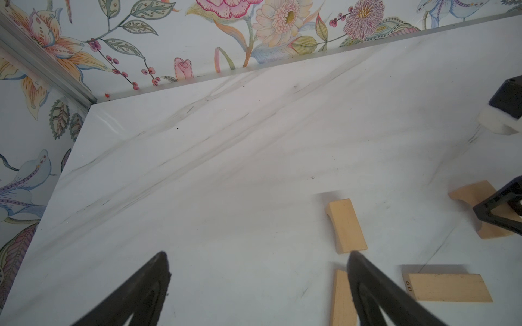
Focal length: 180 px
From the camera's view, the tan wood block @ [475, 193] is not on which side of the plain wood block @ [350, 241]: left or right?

left

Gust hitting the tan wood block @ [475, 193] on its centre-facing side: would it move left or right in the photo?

right

